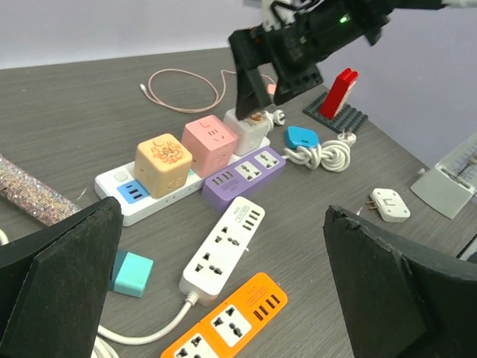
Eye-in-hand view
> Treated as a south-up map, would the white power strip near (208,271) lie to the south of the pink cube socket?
no
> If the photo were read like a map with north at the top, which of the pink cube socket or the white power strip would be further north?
the pink cube socket
